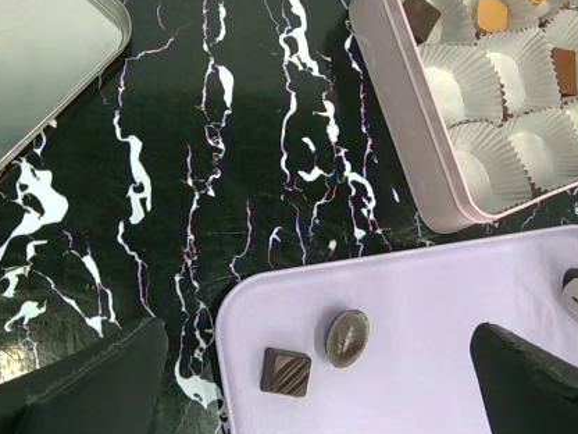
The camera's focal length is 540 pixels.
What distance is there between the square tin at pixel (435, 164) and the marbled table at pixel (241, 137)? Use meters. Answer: Roughly 0.12 meters
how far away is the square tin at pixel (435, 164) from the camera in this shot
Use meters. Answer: Roughly 0.34 meters
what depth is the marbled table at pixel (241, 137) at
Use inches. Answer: Roughly 14 inches
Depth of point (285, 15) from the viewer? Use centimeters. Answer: Roughly 38 centimeters
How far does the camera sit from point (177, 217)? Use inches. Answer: Roughly 13 inches
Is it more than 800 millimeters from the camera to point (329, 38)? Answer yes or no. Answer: No
